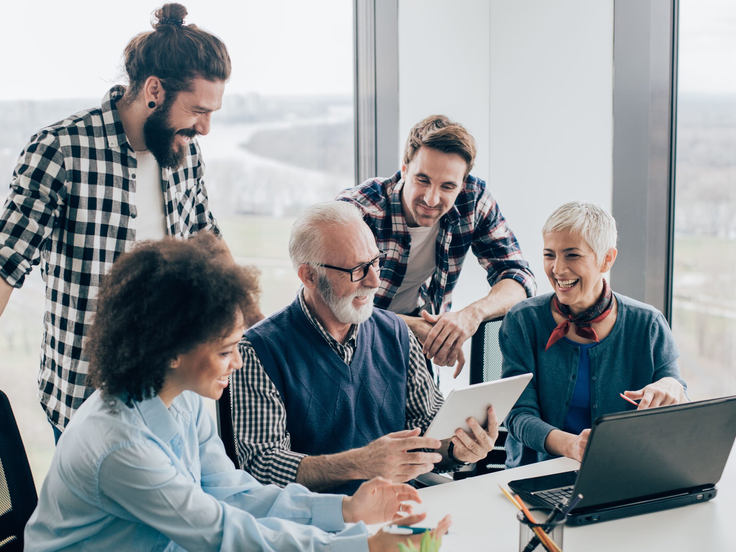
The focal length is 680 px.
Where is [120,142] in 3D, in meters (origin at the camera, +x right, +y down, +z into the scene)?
(-0.76, -0.41, 2.07)

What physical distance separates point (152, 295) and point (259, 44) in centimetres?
244

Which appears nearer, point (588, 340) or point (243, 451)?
point (243, 451)

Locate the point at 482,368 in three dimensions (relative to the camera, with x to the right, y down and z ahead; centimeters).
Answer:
(37, 30, 218)

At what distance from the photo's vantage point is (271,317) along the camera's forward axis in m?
1.91

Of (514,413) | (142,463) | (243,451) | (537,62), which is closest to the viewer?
(142,463)

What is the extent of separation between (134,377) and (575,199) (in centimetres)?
266

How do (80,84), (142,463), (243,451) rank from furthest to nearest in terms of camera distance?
(80,84) → (243,451) → (142,463)

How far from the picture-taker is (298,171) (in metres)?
3.65

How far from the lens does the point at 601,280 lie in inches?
84.1

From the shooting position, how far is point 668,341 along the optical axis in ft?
6.81

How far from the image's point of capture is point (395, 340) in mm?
2018

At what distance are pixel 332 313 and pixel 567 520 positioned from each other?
0.83 meters

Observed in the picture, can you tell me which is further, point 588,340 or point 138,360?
point 588,340

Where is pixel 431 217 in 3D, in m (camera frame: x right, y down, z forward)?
(0.24, -0.22, 2.53)

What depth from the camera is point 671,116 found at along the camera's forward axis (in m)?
2.91

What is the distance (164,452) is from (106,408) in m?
0.13

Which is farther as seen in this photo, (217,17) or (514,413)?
(217,17)

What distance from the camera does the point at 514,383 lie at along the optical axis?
5.22 feet

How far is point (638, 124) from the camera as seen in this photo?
2.99 meters

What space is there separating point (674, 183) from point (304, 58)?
6.16ft

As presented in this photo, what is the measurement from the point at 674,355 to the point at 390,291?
1056 millimetres

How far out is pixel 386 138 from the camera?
3.66 meters
